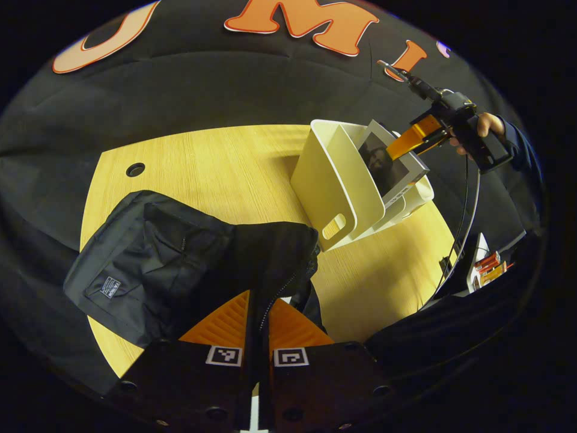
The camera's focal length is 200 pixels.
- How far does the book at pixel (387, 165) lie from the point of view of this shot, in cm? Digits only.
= 37.9
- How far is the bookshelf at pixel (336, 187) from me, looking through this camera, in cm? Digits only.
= 32.6
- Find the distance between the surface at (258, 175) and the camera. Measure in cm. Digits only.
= 49.1
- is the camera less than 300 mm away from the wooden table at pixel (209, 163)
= No.
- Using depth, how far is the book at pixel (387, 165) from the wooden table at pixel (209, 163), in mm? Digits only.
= 451
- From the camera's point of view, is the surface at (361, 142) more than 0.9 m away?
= No.
